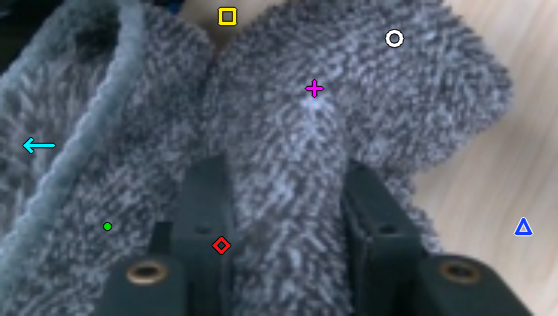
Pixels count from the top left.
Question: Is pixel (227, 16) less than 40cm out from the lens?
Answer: Yes

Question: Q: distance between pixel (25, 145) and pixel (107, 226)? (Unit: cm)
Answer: 2.1

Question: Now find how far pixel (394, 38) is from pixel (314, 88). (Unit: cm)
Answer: 2.0

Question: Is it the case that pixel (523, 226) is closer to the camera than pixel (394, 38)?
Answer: No

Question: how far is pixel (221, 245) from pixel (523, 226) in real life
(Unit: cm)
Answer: 13.2

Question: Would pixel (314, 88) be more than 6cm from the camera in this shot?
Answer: Yes

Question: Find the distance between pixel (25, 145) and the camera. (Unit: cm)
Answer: 8.3

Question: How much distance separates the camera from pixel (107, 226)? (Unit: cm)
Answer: 8.1

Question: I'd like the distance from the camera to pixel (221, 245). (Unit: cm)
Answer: 6.4

